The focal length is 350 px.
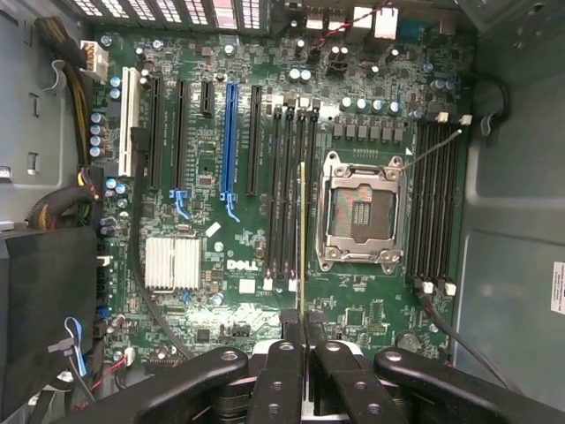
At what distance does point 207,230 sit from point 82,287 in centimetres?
10.2

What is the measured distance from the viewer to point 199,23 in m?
0.274

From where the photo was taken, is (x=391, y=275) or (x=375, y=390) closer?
(x=375, y=390)

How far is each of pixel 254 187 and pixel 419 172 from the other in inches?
5.66

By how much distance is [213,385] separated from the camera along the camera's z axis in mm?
91

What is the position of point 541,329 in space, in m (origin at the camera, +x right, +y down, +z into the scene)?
(0.166, 0.072, 0.219)

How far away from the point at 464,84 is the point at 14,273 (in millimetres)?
357

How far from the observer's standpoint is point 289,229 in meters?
0.298

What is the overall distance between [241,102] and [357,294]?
19.4cm

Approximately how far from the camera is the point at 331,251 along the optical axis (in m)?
0.299

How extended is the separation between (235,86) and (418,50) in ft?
0.532

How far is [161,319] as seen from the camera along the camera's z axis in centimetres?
29.0

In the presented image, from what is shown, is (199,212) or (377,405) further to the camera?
(199,212)

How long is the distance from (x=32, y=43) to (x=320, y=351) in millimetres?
257

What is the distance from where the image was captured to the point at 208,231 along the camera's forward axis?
29.8 cm

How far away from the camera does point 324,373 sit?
0.097 metres

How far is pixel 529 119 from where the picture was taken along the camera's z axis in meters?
0.242

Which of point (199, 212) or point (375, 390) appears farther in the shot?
point (199, 212)

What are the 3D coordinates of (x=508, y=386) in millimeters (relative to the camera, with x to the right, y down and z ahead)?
(149, 111, 225)

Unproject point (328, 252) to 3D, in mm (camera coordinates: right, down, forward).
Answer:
(41, 31, 299)

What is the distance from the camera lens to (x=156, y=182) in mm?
287
